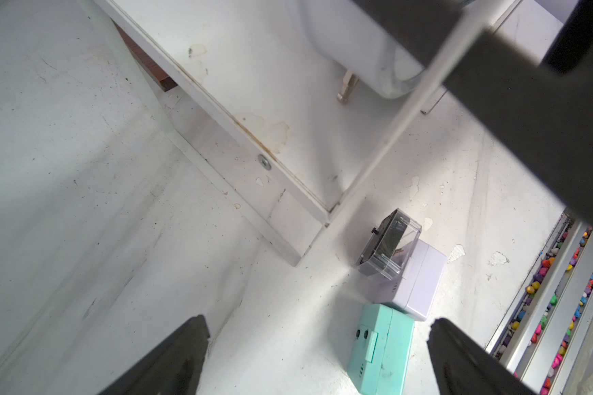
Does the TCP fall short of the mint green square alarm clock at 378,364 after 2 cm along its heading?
Yes.
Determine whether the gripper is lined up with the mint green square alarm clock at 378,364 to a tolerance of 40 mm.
No.
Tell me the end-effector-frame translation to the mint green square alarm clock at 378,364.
4.2 cm to the right, 9.0 cm down and 3.8 cm forward.
